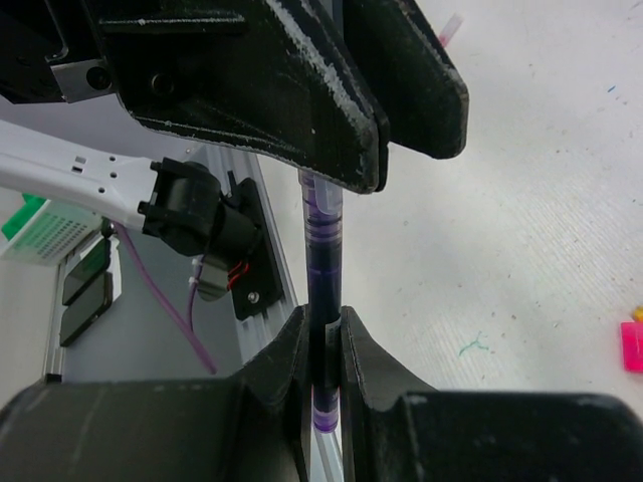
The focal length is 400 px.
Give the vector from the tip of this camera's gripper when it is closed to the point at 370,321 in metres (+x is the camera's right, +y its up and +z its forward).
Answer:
(0.040, -0.053, 0.228)

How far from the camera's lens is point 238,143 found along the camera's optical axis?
3.10 inches

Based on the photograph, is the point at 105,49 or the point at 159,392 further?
the point at 105,49

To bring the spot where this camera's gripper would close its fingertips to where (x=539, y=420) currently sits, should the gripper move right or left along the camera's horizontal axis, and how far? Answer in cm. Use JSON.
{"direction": "right", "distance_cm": 1.8}

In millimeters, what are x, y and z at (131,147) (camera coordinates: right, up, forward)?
(-343, 173, 678)

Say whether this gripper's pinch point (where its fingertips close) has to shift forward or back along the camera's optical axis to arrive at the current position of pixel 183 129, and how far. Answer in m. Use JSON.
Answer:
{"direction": "back", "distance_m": 0.056}

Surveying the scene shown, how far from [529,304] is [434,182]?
0.485 feet

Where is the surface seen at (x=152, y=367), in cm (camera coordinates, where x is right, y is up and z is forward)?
(-24.9, -16.8, 55.0)

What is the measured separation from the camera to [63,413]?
0.032m

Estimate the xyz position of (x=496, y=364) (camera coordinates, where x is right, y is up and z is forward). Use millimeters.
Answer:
(128, -89, 301)

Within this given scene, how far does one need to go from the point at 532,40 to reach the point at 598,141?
0.437 feet

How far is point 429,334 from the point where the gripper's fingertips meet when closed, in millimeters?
217

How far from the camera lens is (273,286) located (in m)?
0.452

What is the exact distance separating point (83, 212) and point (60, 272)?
0.184 metres

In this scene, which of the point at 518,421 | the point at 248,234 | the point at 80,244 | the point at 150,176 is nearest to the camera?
the point at 518,421

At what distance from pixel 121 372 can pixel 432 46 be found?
0.660m

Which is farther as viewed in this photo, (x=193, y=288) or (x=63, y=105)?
(x=63, y=105)

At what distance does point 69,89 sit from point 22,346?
85.7 cm

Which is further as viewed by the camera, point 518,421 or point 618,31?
point 618,31

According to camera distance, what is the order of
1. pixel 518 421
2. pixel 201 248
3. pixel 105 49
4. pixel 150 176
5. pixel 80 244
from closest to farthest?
pixel 518 421
pixel 105 49
pixel 150 176
pixel 201 248
pixel 80 244

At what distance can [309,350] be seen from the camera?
0.120m

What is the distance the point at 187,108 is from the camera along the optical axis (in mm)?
96

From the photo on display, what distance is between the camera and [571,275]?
0.956 ft

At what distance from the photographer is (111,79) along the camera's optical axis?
0.107 metres

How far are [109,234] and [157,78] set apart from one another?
761mm

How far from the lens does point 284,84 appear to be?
6.2cm

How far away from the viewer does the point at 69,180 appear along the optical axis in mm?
353
